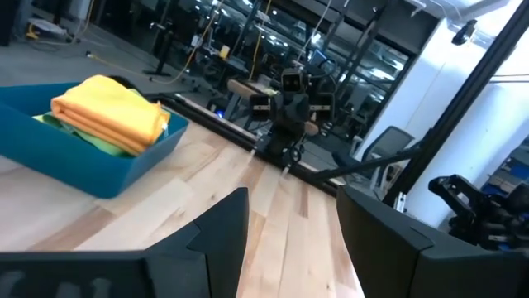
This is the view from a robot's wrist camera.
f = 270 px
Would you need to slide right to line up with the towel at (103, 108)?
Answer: no
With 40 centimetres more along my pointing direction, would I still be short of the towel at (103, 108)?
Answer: no
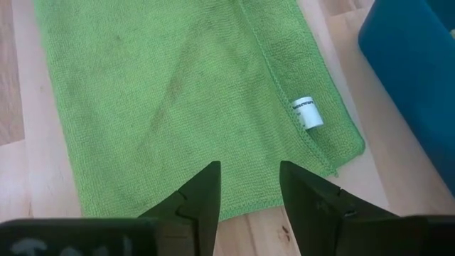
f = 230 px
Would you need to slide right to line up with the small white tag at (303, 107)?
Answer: yes
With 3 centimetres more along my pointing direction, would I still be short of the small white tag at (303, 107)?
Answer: yes
